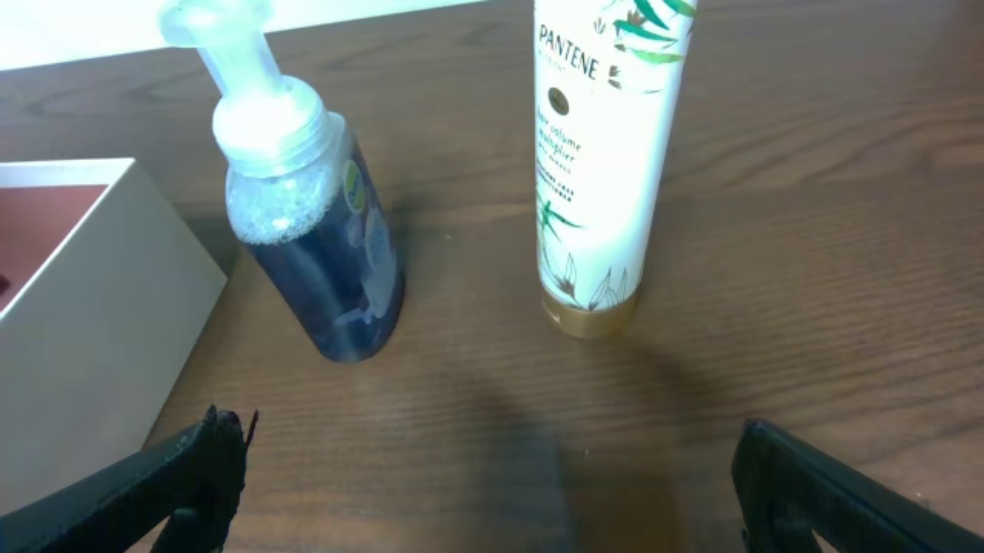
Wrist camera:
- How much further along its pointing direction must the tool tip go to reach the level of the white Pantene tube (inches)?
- 3.2 inches
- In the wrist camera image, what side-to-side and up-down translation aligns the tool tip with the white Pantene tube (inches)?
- right: 1.3 inches / up: 2.8 inches
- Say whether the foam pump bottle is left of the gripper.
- yes
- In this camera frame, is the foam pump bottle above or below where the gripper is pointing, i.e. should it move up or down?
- up
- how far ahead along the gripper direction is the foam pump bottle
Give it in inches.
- 4.4 inches
